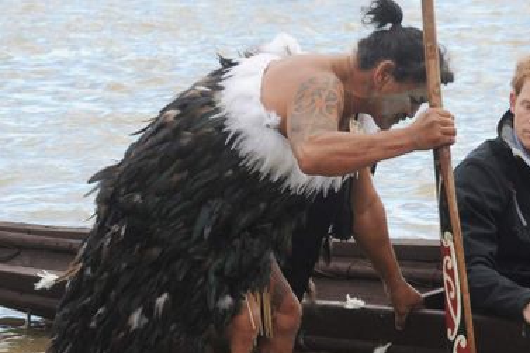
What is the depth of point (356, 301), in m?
13.926
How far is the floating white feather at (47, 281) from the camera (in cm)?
1495.7
